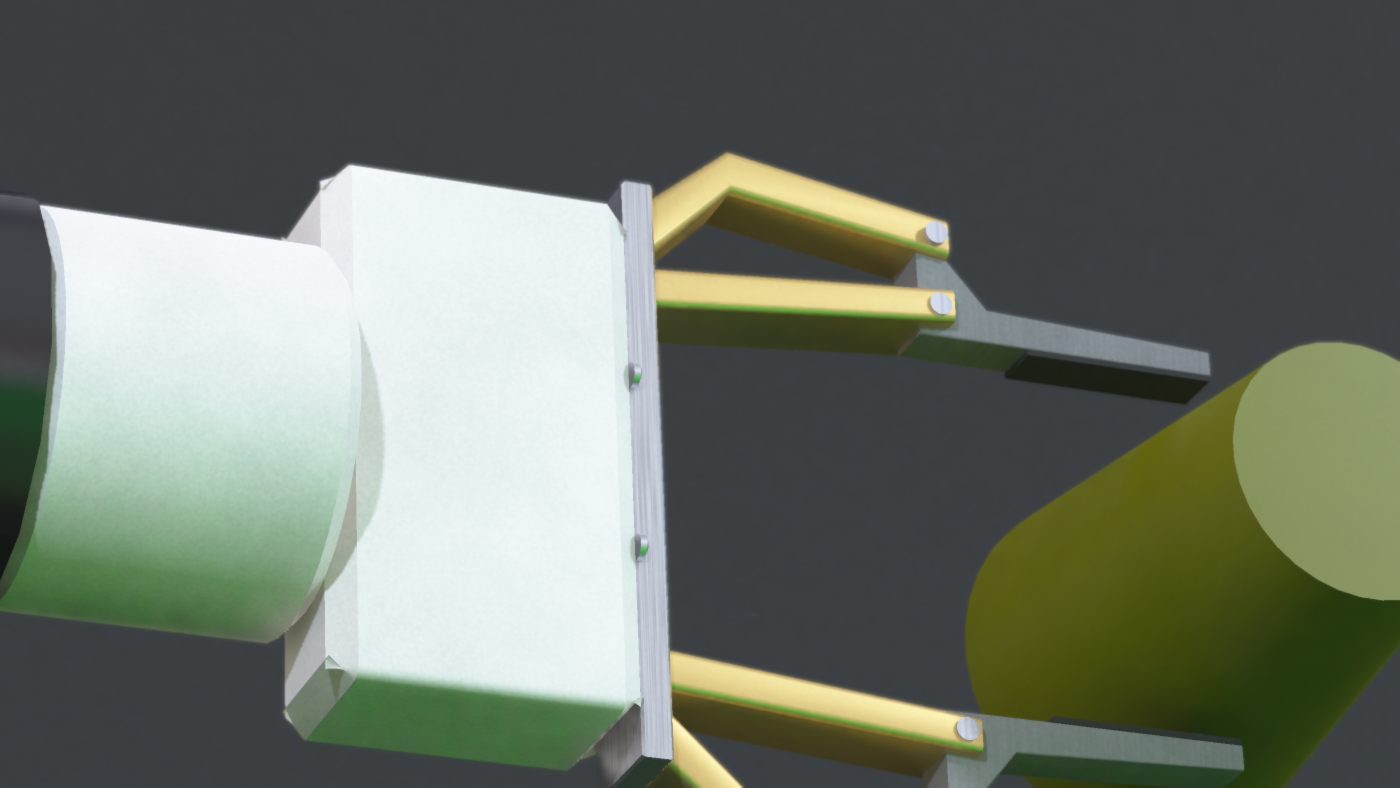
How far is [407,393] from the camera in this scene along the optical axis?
1.026 m

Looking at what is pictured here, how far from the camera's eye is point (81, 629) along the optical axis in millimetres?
1560

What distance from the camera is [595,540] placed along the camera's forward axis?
1028 millimetres

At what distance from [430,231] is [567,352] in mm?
33

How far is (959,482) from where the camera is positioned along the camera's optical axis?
178.0 centimetres

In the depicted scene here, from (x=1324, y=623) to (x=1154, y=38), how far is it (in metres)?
1.037

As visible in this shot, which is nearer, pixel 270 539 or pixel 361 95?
pixel 270 539

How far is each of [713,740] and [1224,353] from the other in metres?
0.346

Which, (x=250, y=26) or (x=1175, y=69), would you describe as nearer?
(x=250, y=26)

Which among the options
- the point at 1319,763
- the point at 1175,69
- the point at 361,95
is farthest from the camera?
the point at 1175,69

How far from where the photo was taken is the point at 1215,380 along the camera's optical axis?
1.887 meters

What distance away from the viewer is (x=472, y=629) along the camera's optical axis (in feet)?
3.316

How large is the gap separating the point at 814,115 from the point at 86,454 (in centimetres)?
97.3

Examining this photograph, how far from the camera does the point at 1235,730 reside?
3.554ft

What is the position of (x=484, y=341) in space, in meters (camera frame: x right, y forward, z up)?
(-0.038, 1.037, 0.009)

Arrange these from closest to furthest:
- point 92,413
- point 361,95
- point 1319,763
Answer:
point 92,413 < point 1319,763 < point 361,95

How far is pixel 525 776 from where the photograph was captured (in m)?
1.576

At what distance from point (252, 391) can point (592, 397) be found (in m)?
0.074

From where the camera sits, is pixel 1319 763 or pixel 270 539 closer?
pixel 270 539

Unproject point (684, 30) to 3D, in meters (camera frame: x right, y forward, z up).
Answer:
(-0.005, 1.956, 0.122)

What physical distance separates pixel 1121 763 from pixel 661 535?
9.7 cm

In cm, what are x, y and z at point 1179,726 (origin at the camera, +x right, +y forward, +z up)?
(8.9, 108.5, -6.2)

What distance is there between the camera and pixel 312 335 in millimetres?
1001
